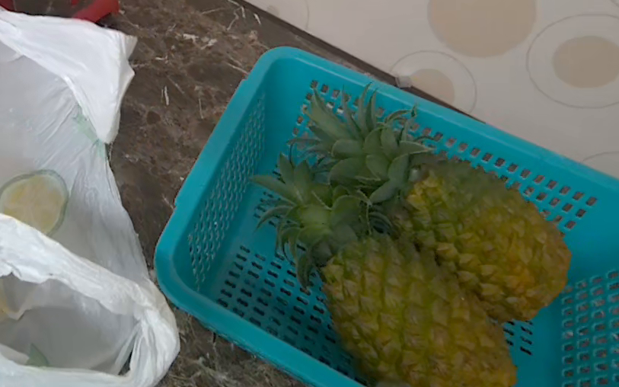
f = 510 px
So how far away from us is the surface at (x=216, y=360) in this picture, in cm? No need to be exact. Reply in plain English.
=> Somewhere near 43 cm.
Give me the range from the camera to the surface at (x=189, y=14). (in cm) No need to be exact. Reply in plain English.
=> Estimated at 63 cm.
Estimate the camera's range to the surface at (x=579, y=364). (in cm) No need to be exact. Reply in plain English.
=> The depth is 50 cm.
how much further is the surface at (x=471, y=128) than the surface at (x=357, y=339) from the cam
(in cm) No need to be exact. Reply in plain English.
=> It's 8 cm farther away.
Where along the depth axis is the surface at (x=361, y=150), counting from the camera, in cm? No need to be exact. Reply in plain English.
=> The camera is 45 cm from the surface at (x=361, y=150).
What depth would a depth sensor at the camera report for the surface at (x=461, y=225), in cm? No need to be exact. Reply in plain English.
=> 45 cm.
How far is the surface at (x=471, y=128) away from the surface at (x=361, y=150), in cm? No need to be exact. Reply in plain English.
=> It comes to 10 cm.
